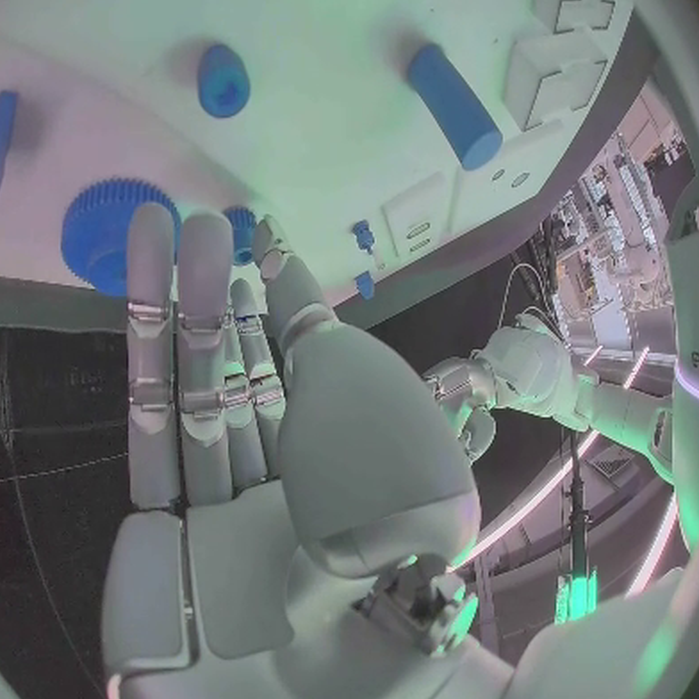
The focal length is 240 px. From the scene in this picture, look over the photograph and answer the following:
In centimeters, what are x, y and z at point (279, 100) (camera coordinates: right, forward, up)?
(-2.3, 6.8, 7.5)

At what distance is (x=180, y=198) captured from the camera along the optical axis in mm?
85

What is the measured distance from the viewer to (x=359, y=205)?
0.160 m

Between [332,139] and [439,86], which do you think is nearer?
[439,86]

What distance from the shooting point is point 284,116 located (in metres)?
0.075

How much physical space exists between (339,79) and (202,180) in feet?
0.228

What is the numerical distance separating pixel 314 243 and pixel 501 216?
0.290 m

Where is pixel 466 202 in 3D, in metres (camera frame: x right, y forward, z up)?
(0.116, 0.204, 0.111)

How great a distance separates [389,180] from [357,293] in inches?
8.51

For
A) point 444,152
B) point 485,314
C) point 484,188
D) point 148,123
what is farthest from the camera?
point 485,314

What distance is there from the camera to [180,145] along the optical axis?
0.210 ft

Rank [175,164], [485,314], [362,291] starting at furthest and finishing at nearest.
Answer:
1. [485,314]
2. [362,291]
3. [175,164]

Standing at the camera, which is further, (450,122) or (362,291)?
(362,291)

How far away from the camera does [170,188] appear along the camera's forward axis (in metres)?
0.077

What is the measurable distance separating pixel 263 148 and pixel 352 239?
0.125 m

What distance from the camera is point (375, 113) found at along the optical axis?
0.090 meters

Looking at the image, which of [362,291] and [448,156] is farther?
[362,291]

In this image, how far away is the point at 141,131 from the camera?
0.162 ft

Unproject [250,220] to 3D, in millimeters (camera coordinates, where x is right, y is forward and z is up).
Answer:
(-52, 114, 56)

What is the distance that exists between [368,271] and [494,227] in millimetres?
224

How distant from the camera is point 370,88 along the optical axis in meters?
0.077

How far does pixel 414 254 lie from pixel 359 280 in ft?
0.242

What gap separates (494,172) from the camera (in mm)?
166
